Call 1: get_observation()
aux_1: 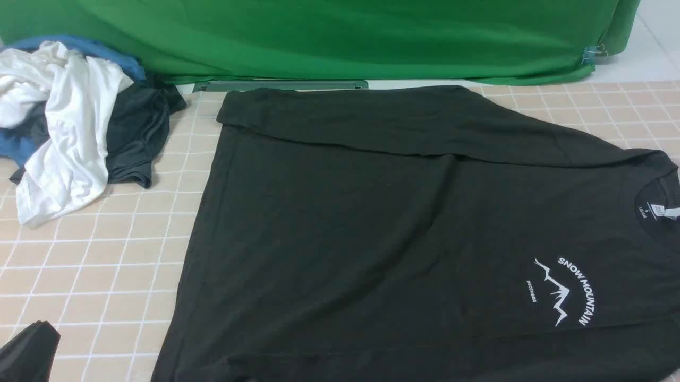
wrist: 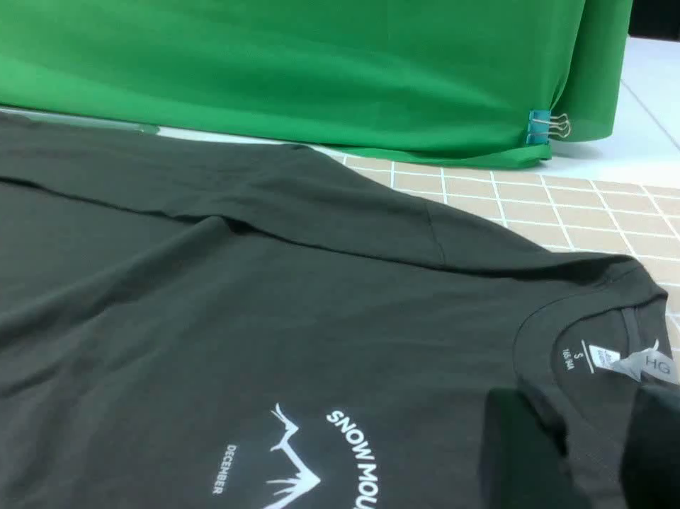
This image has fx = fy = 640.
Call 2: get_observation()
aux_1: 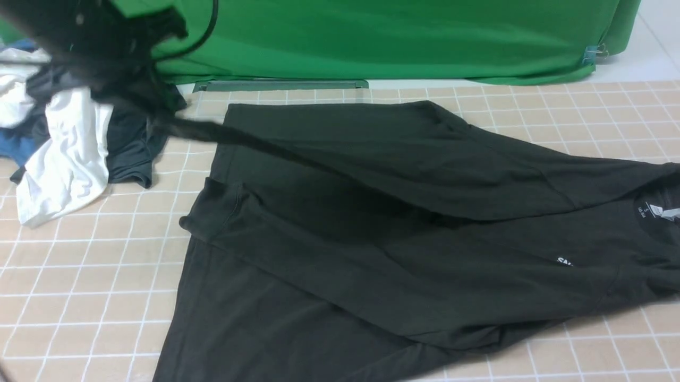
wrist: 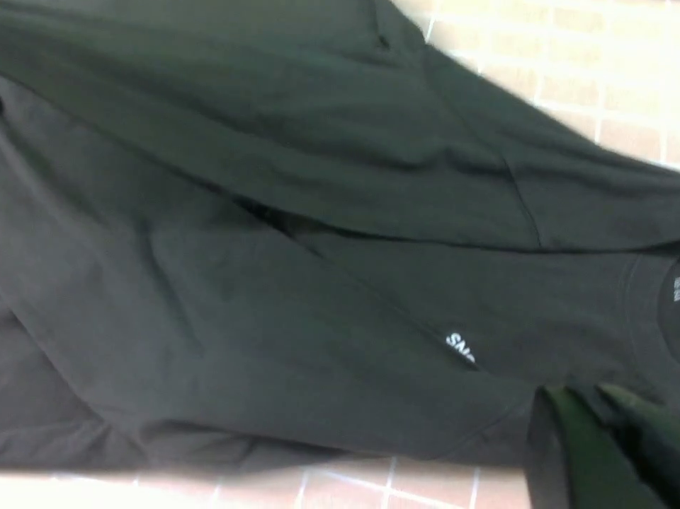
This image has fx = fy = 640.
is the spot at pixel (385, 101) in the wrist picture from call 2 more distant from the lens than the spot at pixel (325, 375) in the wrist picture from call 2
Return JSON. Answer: {"answer": true}
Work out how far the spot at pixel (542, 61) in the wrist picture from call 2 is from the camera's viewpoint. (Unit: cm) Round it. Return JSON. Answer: {"answer_cm": 52}
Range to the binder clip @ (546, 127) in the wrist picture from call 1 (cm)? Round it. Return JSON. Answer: {"answer_cm": 62}
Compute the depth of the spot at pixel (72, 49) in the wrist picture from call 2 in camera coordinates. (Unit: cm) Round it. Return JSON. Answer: {"answer_cm": 54}
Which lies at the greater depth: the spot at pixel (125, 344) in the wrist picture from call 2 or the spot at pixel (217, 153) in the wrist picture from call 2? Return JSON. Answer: {"answer": "spot at pixel (217, 153) in the wrist picture from call 2"}
